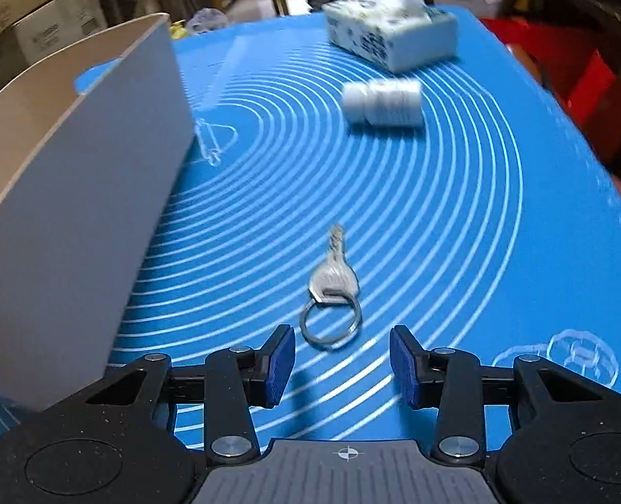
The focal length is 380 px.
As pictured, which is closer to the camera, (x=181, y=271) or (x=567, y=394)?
(x=567, y=394)

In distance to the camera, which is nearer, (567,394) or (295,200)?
(567,394)

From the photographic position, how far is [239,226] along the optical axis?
24.8cm

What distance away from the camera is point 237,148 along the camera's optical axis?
306mm

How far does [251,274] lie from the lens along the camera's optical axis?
8.72 inches

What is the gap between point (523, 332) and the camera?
0.168 meters

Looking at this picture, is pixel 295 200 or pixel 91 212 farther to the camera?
pixel 295 200

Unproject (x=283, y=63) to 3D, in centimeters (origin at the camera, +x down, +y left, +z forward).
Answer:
(-21.6, 3.5, 40.6)

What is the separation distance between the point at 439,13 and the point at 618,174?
0.522 meters

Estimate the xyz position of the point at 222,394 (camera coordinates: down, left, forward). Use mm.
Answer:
(30, 19, 77)

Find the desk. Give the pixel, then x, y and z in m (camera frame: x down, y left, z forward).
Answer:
(478,204), at (-0.030, -0.105, 0.225)

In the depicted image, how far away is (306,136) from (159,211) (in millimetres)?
129

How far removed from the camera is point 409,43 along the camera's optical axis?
0.326 m

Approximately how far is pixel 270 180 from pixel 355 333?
134 millimetres

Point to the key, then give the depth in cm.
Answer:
[332,283], 20.3 cm

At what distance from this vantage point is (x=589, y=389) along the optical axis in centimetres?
6.5

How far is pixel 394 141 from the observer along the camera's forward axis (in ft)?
0.913

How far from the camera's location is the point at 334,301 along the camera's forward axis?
19.8 centimetres

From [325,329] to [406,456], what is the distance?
137mm
